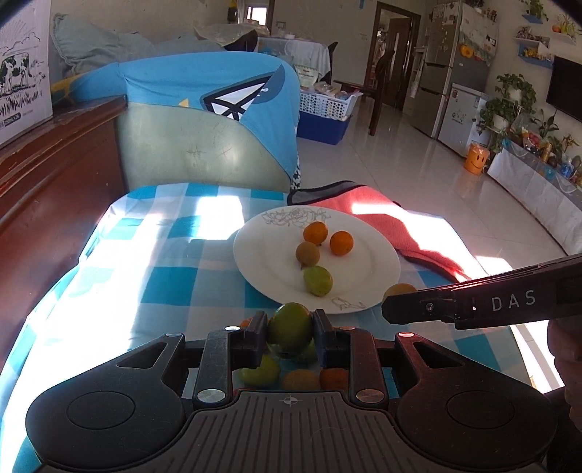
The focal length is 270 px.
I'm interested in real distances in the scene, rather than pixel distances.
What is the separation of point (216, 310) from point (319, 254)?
133 millimetres

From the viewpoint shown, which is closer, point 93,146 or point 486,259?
point 93,146

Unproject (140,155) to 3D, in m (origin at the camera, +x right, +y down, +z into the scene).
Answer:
(-0.267, -0.170, 0.405)

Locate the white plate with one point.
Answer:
[371, 277]

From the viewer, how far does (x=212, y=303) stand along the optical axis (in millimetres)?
264

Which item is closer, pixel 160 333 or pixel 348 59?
pixel 160 333

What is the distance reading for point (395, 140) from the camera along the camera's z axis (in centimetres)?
220.1

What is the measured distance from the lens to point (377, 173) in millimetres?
1490

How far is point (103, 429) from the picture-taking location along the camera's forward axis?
40 millimetres

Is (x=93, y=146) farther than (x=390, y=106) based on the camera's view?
No

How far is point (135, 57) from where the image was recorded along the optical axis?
0.610 m

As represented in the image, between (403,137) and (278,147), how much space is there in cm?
243.2

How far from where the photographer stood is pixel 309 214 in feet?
1.304

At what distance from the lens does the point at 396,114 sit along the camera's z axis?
11.161 feet

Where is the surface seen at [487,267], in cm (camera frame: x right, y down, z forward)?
(82.5, 6.9, 92.8)

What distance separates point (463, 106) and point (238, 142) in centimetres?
279.2

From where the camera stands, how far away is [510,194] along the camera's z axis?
1775 mm

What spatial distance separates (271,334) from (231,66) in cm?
38.8

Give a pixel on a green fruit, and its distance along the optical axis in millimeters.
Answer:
(291, 329), 136 millimeters
